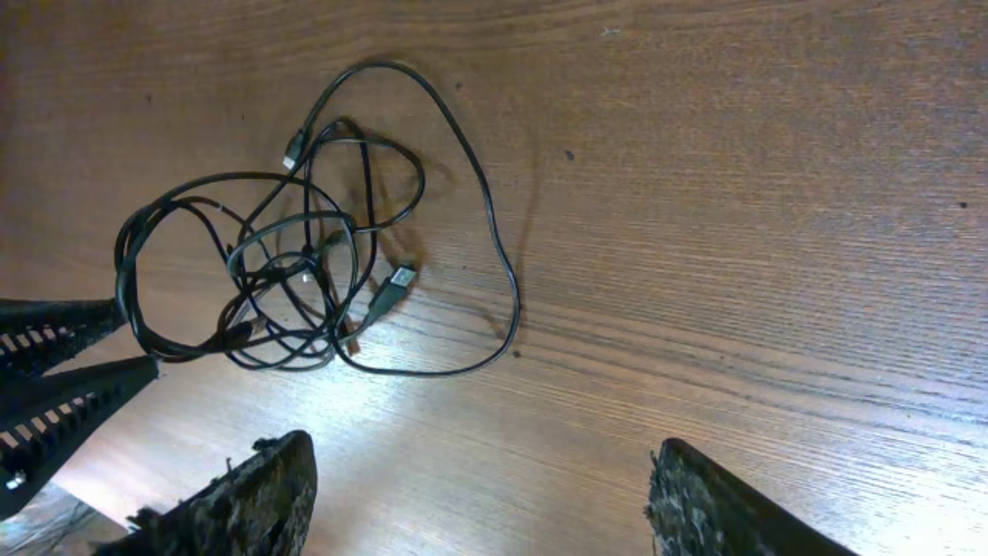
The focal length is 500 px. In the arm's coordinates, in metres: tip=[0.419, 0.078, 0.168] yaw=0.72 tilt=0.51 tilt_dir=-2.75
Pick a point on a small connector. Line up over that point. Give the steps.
Small connector: pixel (294, 152)
Spot straight below the gripper: (658, 264)
Error right in the picture ≈ -0.239 m
Error up in the picture ≈ 0.049 m
Picture right, in the arm's axes = (cos(yaw), sin(yaw)) = (cos(0.72), sin(0.72)) = (0.752, 0.659)
Picture up, in the arm's axes = (-sin(yaw), cos(yaw)) = (-0.659, 0.752)
Move = error right · picture right + error up · picture up = -0.239 · (0.752, 0.659) + 0.049 · (-0.659, 0.752) = (-0.212, -0.121) m
New position = tip + move = (0.419, 0.078) + (-0.212, -0.121) = (0.207, -0.043) m
Distance to move = √((-0.212)² + (-0.121)²) = 0.244 m
Lined up before moving (within 0.02 m)? 0.244 ≥ 0.02, so no
